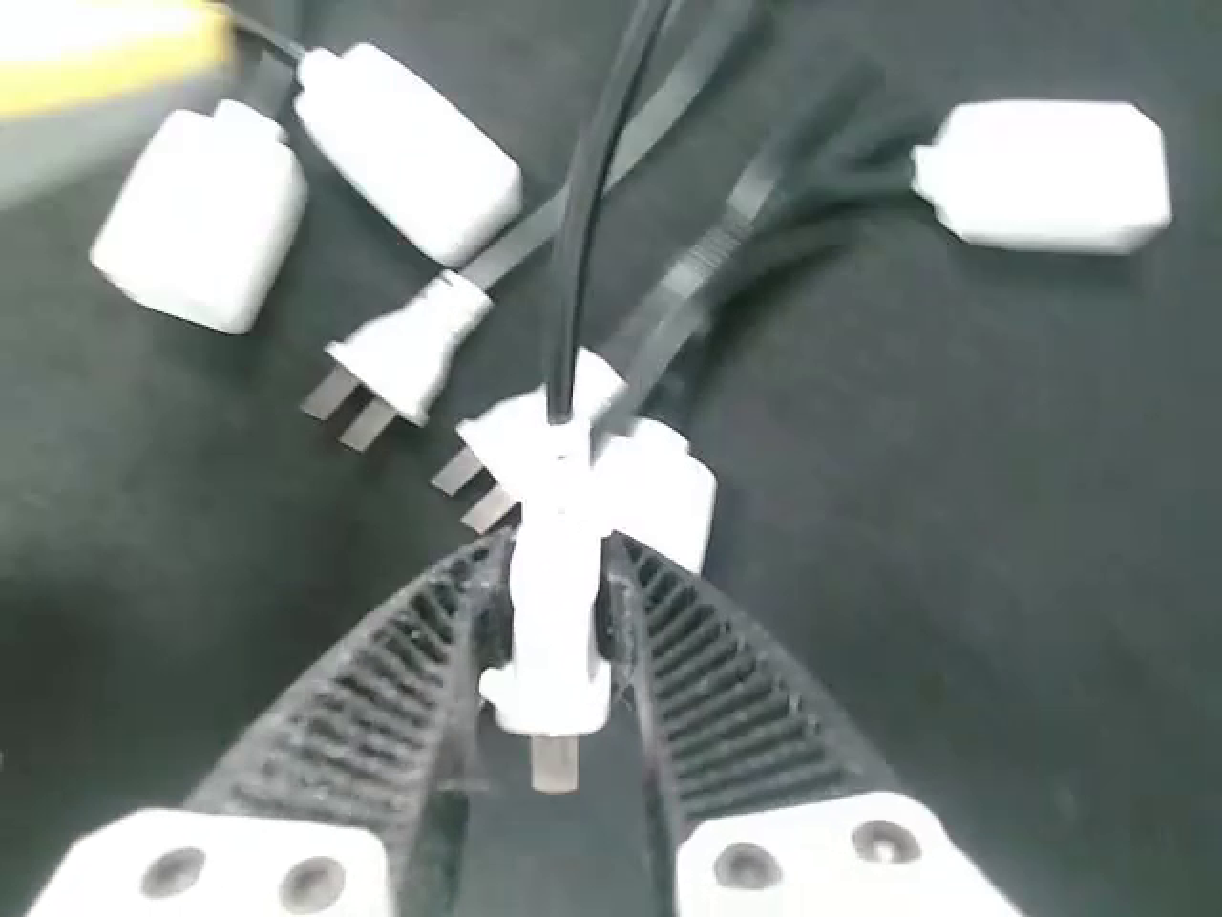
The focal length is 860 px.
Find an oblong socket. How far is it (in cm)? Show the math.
Pixel: (1049, 172)
Edges: (1041, 100), (1041, 251)
Size in pixels = 251 − 100 = 151 px
Actual size ≈ 3.8 cm
Depth = focal length × actual size / size in pixels = 860 × 3.8 / 151 = 21.6 cm
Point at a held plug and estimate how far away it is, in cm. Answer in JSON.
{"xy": [550, 639], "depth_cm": 11.9}
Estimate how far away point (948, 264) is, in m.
0.24
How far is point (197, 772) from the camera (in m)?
0.20
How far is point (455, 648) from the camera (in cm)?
10.3
